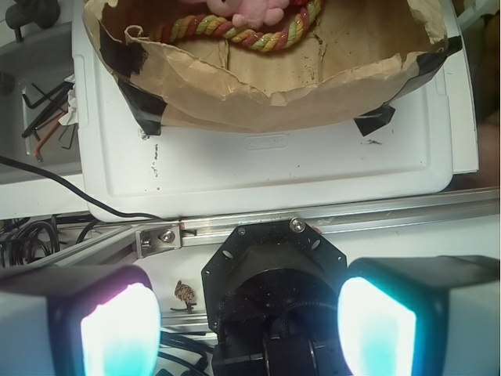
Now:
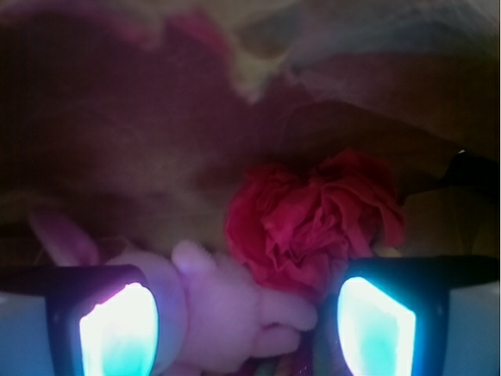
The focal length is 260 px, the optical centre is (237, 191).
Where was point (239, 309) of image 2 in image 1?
out of view
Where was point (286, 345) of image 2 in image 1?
[276, 16]
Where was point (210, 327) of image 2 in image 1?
out of view
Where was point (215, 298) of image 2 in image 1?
out of view
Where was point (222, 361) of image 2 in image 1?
[253, 16]
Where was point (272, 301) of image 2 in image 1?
out of view
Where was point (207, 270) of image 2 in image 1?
out of view
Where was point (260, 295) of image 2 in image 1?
out of view
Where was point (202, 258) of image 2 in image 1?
out of view
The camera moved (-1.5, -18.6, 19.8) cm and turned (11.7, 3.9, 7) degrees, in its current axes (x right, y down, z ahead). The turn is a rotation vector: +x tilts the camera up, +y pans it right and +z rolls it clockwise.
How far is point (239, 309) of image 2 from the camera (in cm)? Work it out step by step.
In image 1: out of view, so can't triangulate
Estimated depth ≈ 9.0 cm
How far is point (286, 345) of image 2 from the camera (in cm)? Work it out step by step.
In image 1: (276, 16)
Lens distortion: too large to triangulate
Estimated depth ≈ 9.5 cm
